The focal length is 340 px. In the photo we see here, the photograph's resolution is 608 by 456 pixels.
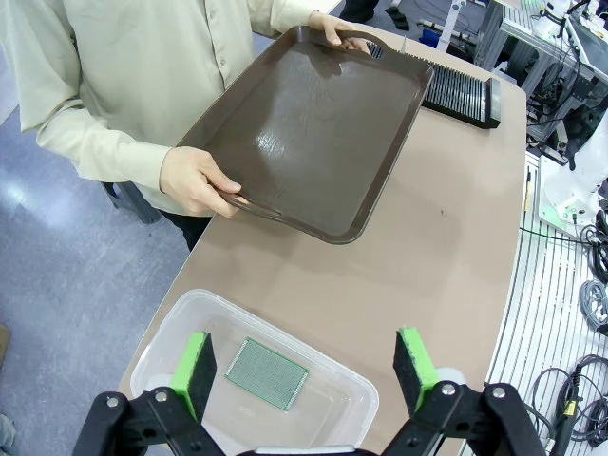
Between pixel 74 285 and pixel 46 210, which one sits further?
pixel 46 210

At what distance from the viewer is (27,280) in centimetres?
144.0

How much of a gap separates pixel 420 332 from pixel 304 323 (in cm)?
20.5

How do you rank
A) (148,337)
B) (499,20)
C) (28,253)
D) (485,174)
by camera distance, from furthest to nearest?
1. (28,253)
2. (499,20)
3. (485,174)
4. (148,337)

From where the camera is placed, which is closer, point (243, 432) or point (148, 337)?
point (243, 432)

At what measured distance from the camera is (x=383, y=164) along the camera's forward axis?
0.468 m

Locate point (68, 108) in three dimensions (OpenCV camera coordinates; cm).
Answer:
(-36.1, -19.0, 41.6)

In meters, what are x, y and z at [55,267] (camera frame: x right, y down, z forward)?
(-1.317, 0.184, 1.479)

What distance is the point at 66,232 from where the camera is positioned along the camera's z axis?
156.4 centimetres

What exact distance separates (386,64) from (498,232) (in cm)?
41.1

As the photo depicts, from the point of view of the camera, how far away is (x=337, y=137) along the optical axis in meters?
0.497

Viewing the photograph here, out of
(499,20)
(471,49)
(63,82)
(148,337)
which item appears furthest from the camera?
(471,49)

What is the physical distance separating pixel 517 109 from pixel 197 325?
979 mm

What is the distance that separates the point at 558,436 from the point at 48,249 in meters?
2.263

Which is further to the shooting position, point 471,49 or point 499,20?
point 471,49

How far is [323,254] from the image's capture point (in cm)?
62.1

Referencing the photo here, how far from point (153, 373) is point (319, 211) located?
35.7 cm

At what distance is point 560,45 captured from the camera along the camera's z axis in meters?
1.206

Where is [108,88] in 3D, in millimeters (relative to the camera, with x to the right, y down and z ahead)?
(-300, -221, 435)

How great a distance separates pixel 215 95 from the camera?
1.819 ft

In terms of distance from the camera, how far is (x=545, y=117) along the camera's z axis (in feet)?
5.375

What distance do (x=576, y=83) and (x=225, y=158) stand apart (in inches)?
74.40

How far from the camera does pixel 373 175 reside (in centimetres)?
46.8
